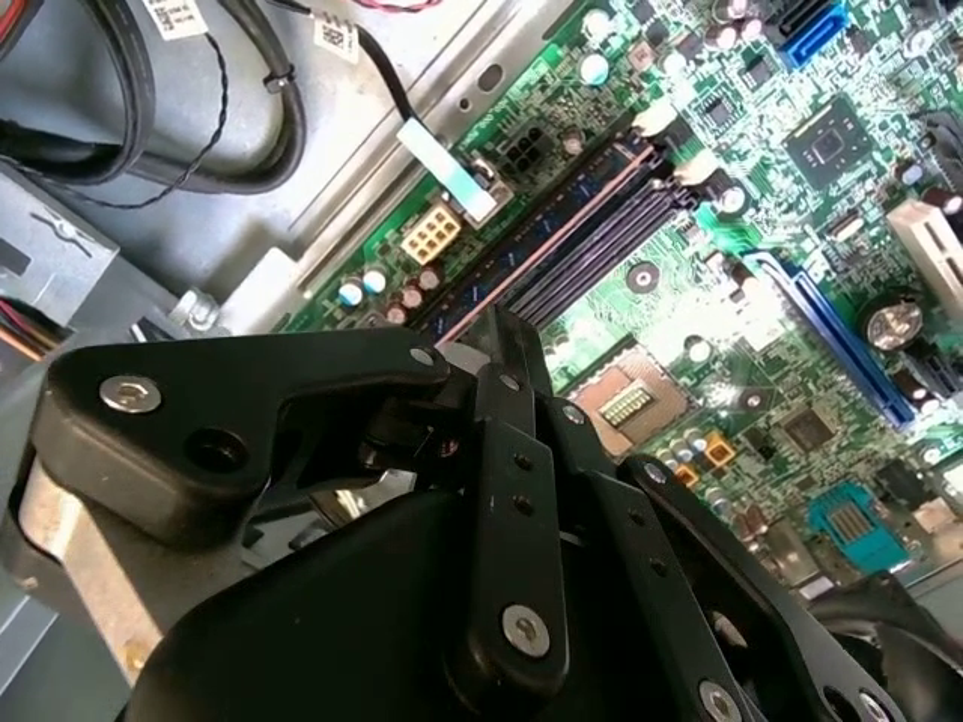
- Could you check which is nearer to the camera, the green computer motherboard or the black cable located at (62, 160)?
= black cable
